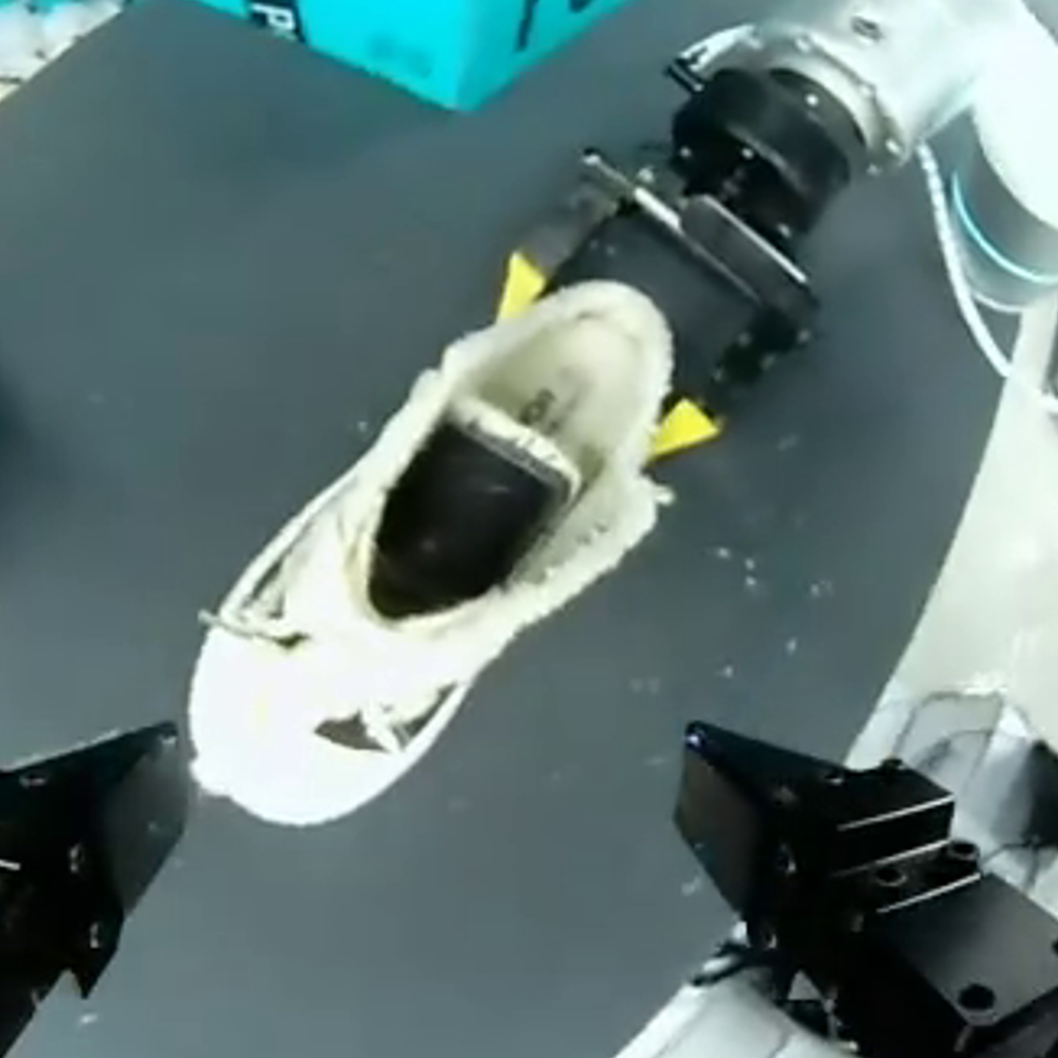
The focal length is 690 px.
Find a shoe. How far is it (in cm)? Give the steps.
Position in the image: (498, 494)
Endpoints: (351, 469), (516, 635)
Size in pixels = √((516 − 351)² + (635 − 469)²) = 234 px
True size ≈ 7.2 cm
Depth = focal length × true size / size in pixels = 690 × 7.2 / 234 = 21.2 cm
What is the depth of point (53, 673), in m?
0.28
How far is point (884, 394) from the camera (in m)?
0.34
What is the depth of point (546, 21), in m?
0.35
